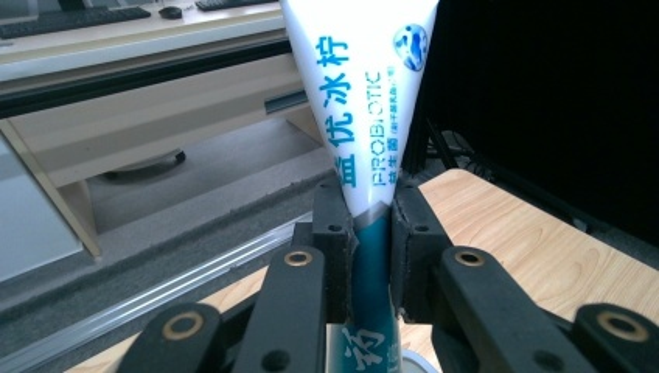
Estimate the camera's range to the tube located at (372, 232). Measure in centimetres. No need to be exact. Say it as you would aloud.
Nine centimetres
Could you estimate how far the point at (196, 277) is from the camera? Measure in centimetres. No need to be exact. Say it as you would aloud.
One hundred seventeen centimetres
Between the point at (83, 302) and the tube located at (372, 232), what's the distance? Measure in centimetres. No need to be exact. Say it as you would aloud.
One hundred thirty-five centimetres
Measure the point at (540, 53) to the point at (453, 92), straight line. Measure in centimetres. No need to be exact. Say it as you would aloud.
Forty-four centimetres
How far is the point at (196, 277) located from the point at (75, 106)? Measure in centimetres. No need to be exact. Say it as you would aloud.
Sixty-six centimetres
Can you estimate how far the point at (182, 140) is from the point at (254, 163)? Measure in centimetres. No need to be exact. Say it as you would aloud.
Fifty-one centimetres
